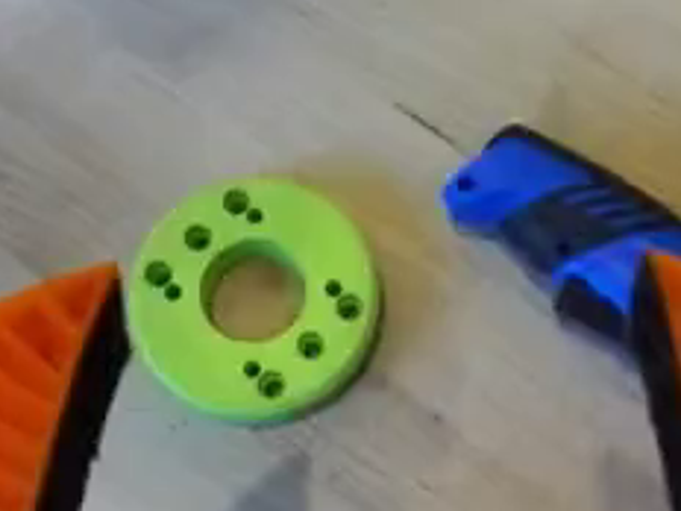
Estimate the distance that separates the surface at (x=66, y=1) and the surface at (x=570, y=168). 8.7 inches
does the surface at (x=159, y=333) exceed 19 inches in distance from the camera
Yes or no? No
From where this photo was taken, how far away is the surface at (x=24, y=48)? 17.3 inches
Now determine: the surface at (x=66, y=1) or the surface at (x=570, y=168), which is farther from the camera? The surface at (x=66, y=1)
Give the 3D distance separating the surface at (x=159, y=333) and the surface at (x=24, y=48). 5.6 inches
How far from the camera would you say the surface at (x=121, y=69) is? 17.1 inches
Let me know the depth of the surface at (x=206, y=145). 16.6 inches
